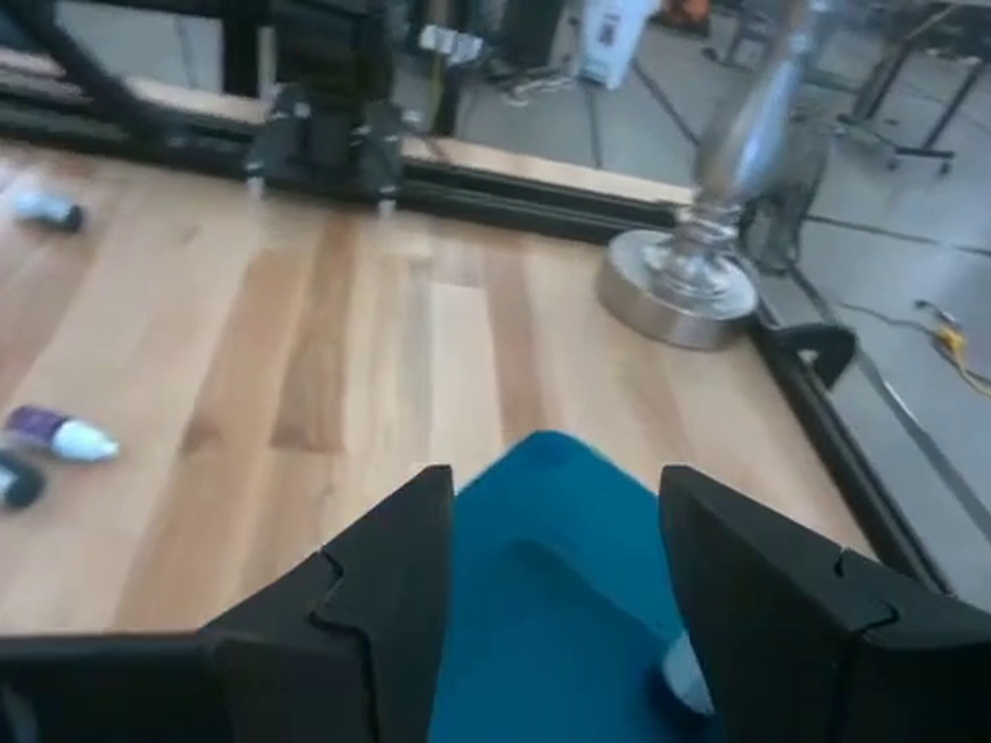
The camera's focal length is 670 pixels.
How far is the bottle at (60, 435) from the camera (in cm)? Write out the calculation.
Actual size: about 5.1 cm
Edge pixels: (9, 417), (116, 455)
Apparent size = sqrt((116 - 9)^2 + (455 - 417)^2) = 114 px
Distance from the camera = focal length * actual size / apparent size = 670 * 5.1 / 114 = 30.0 cm
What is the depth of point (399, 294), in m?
0.491
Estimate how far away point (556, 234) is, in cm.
61.5
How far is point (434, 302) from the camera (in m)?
0.494
